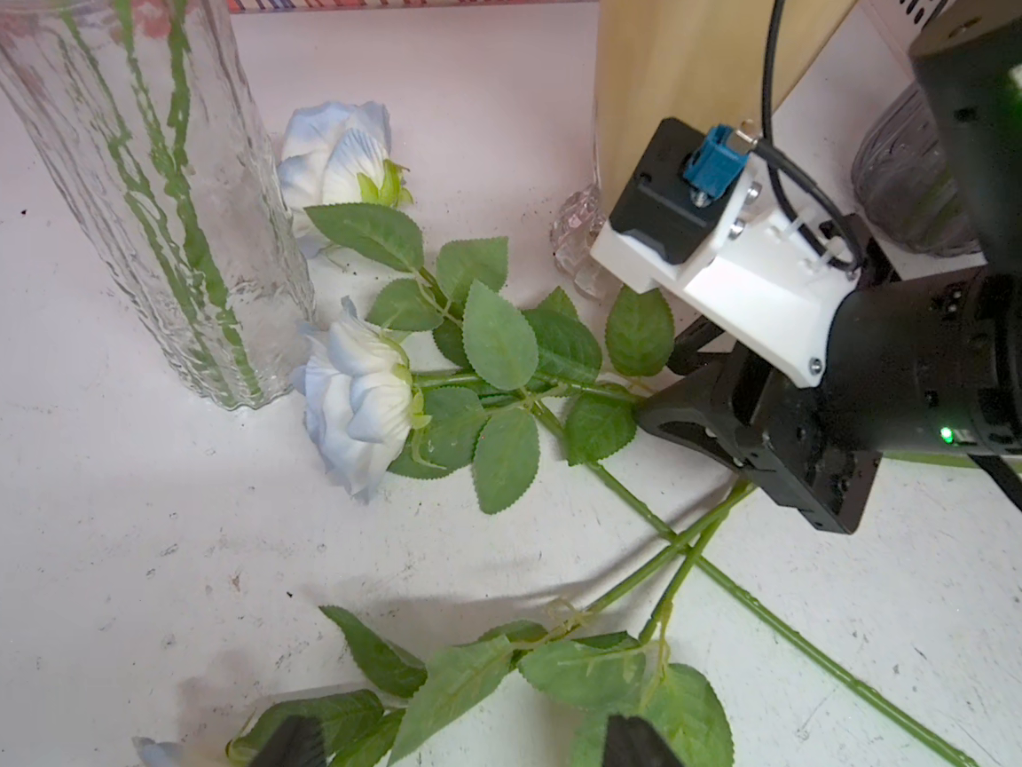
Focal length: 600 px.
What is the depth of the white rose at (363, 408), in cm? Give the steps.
Physical size ≈ 5.3 cm
Opposite edges: (311, 356), (402, 447)
Apparent size = √((402 − 311)² + (447 − 356)²) = 129 px
Distance = focal length × physical size ÷ apparent size = 600 × 5.3 ÷ 129 = 24.7 cm
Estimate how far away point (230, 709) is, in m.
0.246
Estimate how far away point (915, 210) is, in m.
0.364
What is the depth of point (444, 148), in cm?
39.9
